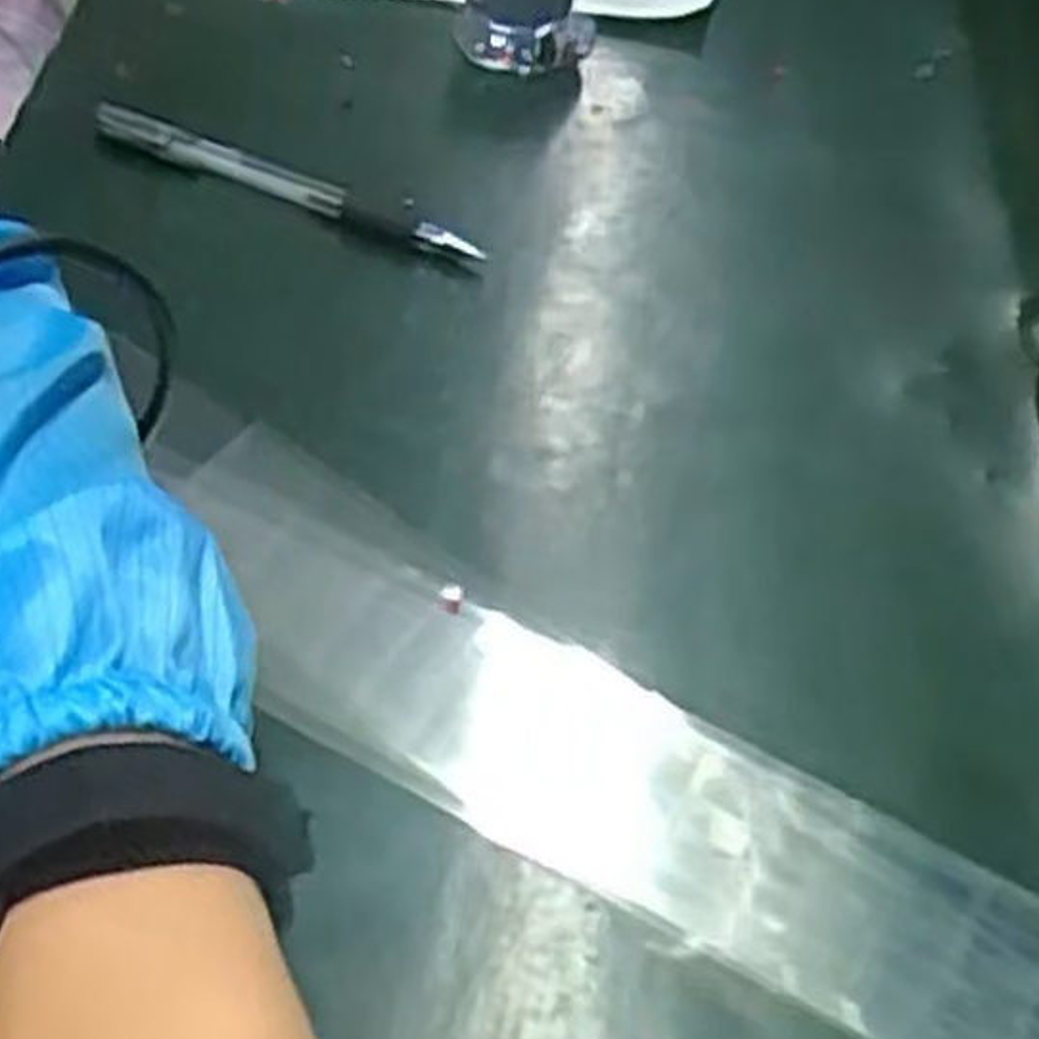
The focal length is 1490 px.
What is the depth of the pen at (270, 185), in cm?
52.6
